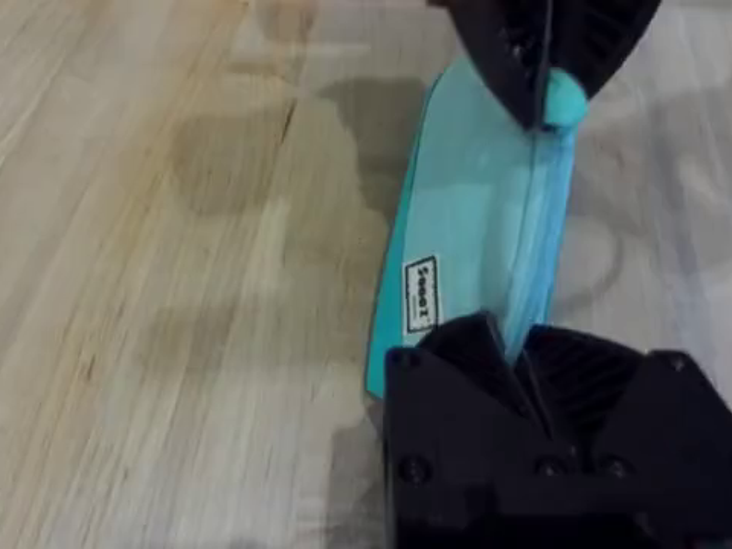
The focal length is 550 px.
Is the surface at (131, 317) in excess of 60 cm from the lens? Nope
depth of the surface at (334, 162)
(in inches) 12.8
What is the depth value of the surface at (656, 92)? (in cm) 39.3
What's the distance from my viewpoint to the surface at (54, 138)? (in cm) 31.0
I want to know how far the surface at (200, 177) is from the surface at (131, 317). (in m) 0.088
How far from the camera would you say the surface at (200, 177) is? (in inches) 12.1
